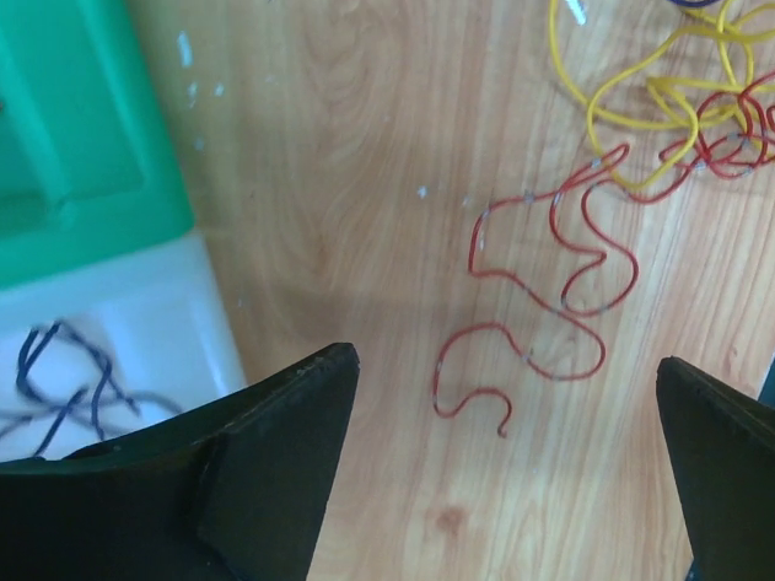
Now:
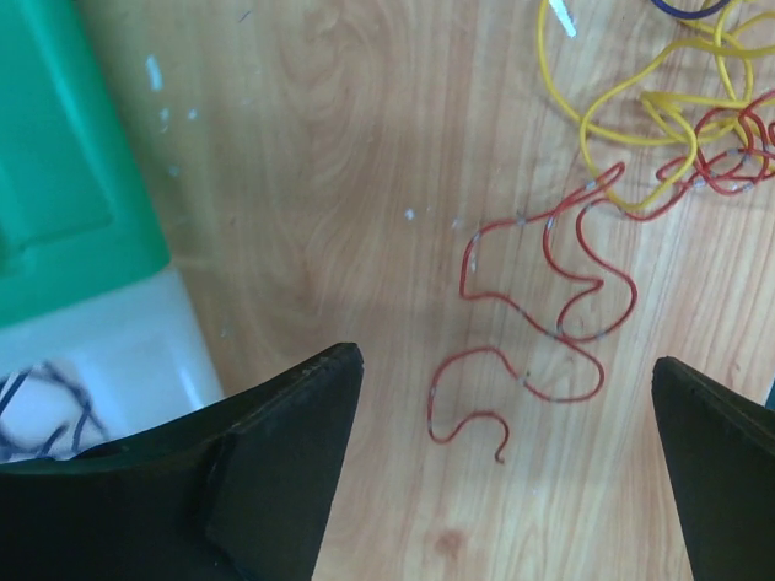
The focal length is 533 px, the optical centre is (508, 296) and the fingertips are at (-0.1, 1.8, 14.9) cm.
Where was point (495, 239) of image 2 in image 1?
[503, 217]
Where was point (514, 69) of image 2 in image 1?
[525, 54]
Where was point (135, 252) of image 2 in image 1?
[163, 214]
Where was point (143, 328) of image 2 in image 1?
[166, 289]
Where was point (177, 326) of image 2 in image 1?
[199, 290]
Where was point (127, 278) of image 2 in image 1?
[154, 238]
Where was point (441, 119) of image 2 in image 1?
[455, 101]
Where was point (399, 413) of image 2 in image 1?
[405, 389]
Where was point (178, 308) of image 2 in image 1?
[200, 273]
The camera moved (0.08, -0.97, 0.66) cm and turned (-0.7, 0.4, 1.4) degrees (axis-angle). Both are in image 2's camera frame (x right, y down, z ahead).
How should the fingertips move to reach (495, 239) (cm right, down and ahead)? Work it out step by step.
In image 1: (503, 217)
Lens distortion: small
Without the rotation = (503, 217) rotated by (0.7, -0.4, -1.4) degrees = (497, 211)
Shift in y = 211 − 239 = -28 px
Pixels from centre = 211 − 296 = -85 px
Depth = (focal length × move down − pixels from centre × move ahead) ÷ shift = (533 × (-0.97) − (-85) × 0.66) ÷ (-28) = (-517.01 − (-56.1)) ÷ (-28) = -460.91 ÷ (-28) = 16.5 cm
Right of the camera = (x − centre x) × depth ÷ focal length = (495 − 508) × 16.5 ÷ 533 = -0.4 cm
Down from the camera = (y − centre y) × depth ÷ focal length = (239 − 296) × 16.5 ÷ 533 = -1.8 cm
Offset = (right, down, depth) − fingertips = (-0.4, -1.8, 16.5) − (-0.1, 1.8, 14.9) = (-0.3, -3.6, 1.6) cm
Is that point where the fingertips would close? no
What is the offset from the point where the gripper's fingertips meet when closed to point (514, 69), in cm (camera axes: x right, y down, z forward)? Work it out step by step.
In image 1: (525, 54)
Lens distortion: small
Without the rotation = (525, 54) rotated by (0.7, -0.4, -1.4) degrees = (515, 46)
Shift in y = 46 − 69 = -23 px
Pixels from centre = 46 − 296 = -250 px
Depth = (focal length × move down − pixels from centre × move ahead) ÷ shift = (533 × (-0.97) − (-250) × 0.66) ÷ (-23) = (-517.01 − (-165)) ÷ (-23) = -352.01 ÷ (-23) = 15.3 cm
Right of the camera = (x − centre x) × depth ÷ focal length = (514 − 508) × 15.3 ÷ 533 = 0.2 cm
Down from the camera = (y − centre y) × depth ÷ focal length = (69 − 296) × 15.3 ÷ 533 = -6.5 cm
Offset = (right, down, depth) − fingertips = (0.2, -6.5, 15.3) − (-0.1, 1.8, 14.9) = (0.3, -8.3, 0.4) cm
Is that point where the fingertips would close? no
